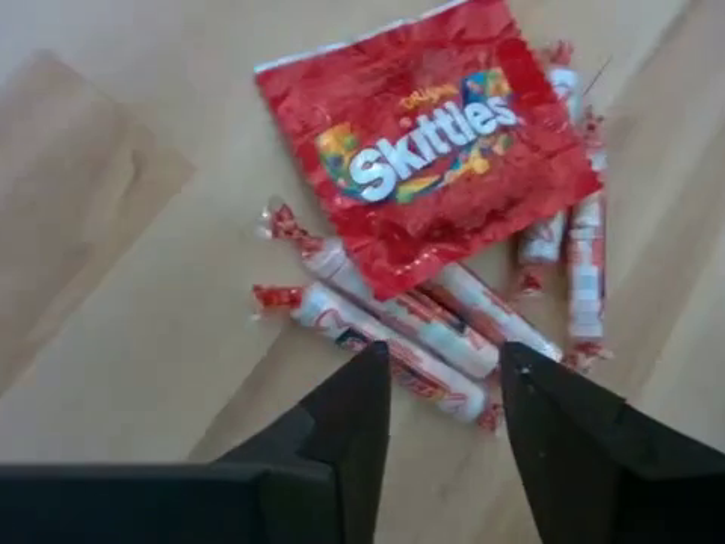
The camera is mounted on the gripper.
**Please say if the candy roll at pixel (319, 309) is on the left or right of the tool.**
left

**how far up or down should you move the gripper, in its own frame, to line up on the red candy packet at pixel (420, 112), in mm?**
up 52 mm

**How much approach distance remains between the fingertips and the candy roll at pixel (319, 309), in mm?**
about 22 mm

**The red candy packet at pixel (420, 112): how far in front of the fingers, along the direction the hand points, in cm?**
about 4.8 cm

